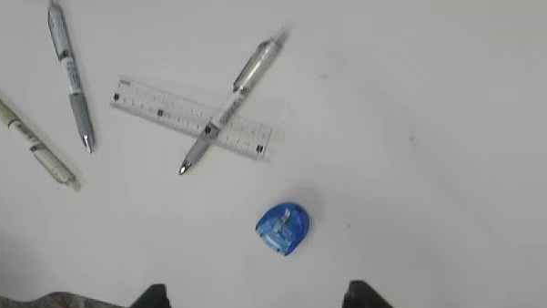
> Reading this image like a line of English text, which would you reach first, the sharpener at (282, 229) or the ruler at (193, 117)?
The ruler.
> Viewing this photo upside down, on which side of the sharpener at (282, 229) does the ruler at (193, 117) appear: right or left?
Right.
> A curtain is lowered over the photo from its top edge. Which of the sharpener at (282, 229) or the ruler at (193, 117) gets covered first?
The ruler.
